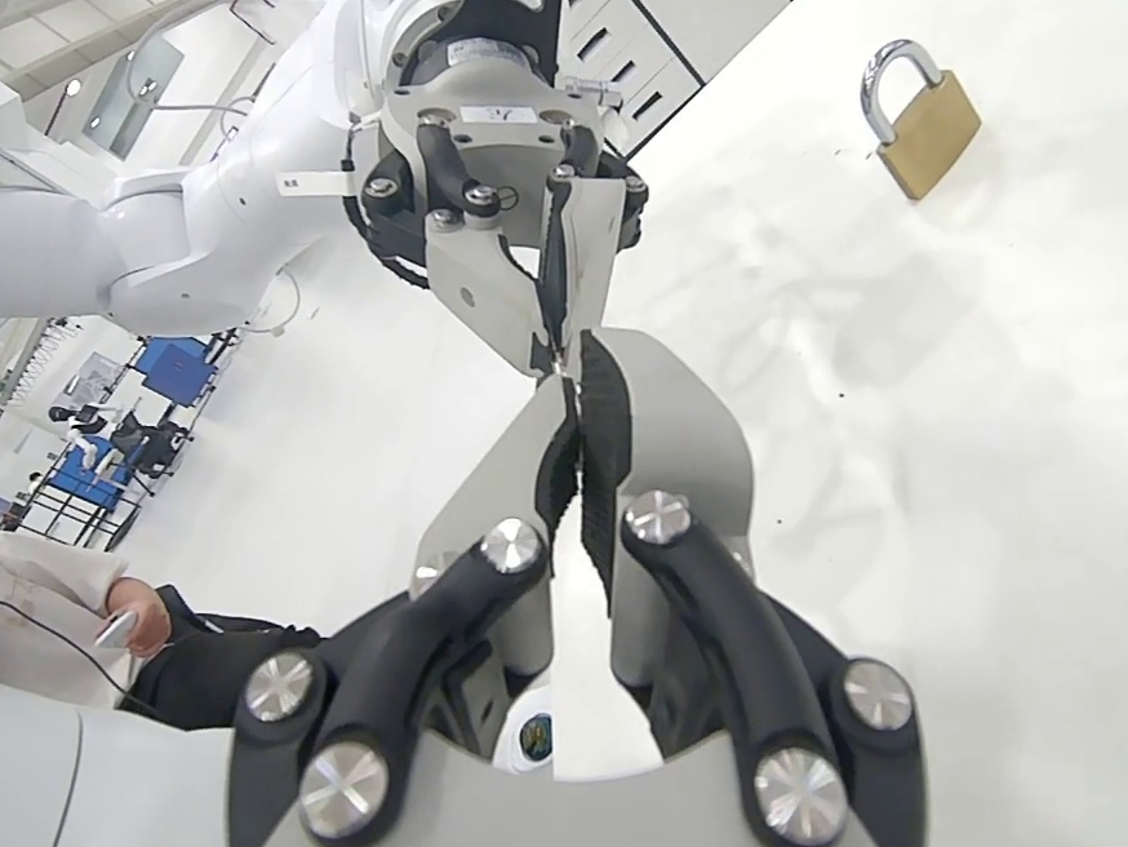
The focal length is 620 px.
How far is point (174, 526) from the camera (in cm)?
477.0
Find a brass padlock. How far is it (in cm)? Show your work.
Position in the image: (938, 125)
Opposite edges: (879, 138), (960, 84)
Apparent size = sqrt((960 - 879)^2 + (138 - 84)^2) = 97 px
Actual size ≈ 4.2 cm
Distance from the camera = focal length * actual size / apparent size = 620 * 4.2 / 97 = 26.8 cm
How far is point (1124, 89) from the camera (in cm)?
22.7
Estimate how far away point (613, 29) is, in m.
1.857
